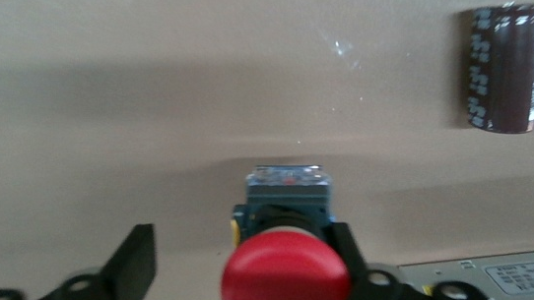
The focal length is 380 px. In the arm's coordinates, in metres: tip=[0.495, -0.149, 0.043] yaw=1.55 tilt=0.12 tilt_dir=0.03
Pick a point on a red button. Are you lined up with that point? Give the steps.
Red button: at (285, 279)
Going straight down, the gripper lands at: (243, 238)
Error right in the picture ≈ 0.016 m
Error up in the picture ≈ 0.010 m, after correcting for the viewing angle (in raw pixels, the point is below the landing spot)
Picture right, in the arm's axes = (cos(yaw), sin(yaw)) = (cos(1.55), sin(1.55)) = (0.021, 1.000)
Picture up, in the arm's axes = (-sin(yaw), cos(yaw)) = (-1.000, 0.021)
Move = error right × picture right + error up × picture up = 0.016 × (0.021, 1.000) + 0.010 × (-1.000, 0.021) = (-0.010, 0.016) m
New position = tip + move = (0.495, -0.149) + (-0.010, 0.016) = (0.485, -0.133) m
Distance to move = √((-0.010)² + 0.016²) = 0.019 m
Lined up (within 0.02 m)? 0.019 < 0.02, so yes
